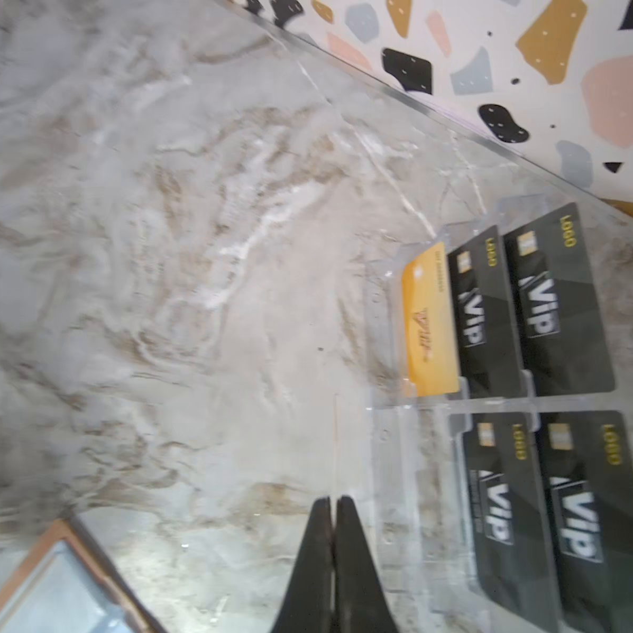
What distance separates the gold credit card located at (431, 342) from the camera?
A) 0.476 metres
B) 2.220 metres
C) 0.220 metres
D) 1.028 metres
C)

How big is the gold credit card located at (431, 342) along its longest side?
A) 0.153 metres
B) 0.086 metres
B)

